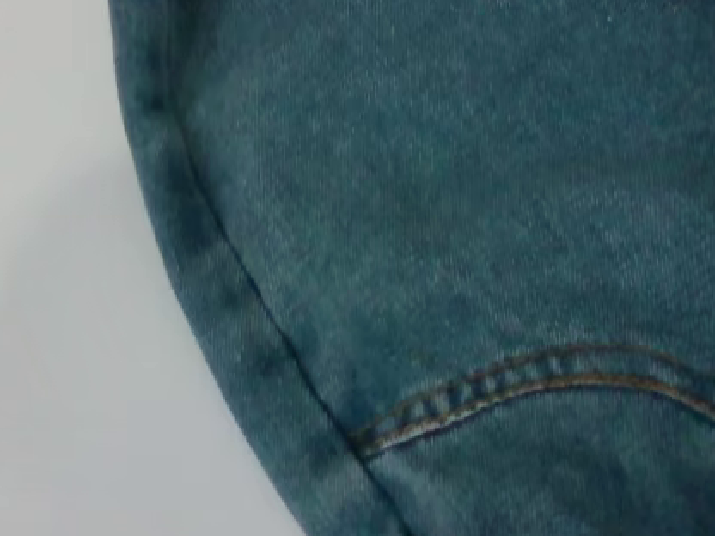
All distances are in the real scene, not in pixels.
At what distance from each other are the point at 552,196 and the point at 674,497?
0.256ft

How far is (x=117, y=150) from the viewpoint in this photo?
1.024ft

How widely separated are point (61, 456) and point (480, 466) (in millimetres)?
122

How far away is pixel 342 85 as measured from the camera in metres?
0.288

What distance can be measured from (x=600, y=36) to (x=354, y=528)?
0.141 meters

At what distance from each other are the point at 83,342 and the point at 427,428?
10.8cm

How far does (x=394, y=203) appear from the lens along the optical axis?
0.276 m

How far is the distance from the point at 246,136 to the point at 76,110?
6.2 cm

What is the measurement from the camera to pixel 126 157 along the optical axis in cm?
31.1

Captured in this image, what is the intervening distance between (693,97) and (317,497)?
0.139m

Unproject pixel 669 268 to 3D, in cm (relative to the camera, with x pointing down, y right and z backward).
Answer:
(0.0, 7.5, -25.0)

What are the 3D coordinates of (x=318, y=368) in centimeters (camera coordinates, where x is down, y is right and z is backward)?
(2.7, -1.0, -27.6)

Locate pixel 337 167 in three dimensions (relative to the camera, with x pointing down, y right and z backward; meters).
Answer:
(-0.027, -0.005, -0.282)

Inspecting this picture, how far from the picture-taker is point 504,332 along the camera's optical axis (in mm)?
259

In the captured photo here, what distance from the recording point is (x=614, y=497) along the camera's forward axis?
0.806 feet

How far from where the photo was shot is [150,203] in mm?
302

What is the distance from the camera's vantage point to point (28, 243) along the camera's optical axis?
1.033ft

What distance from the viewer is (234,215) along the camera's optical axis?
290 millimetres
